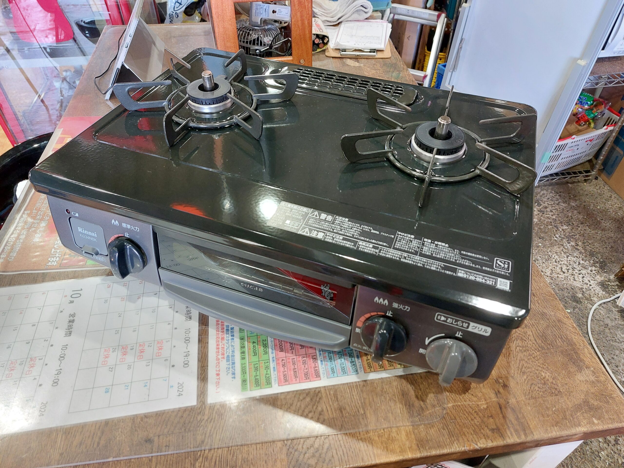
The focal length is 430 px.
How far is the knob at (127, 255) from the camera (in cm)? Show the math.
Opposite edges: (123, 236), (123, 278)
Real size ≈ 5.2 cm
Size in the image = 278 − 236 = 42 px
Depth = focal length × real size ÷ size in the image = 430 × 5.2 ÷ 42 = 53.2 cm
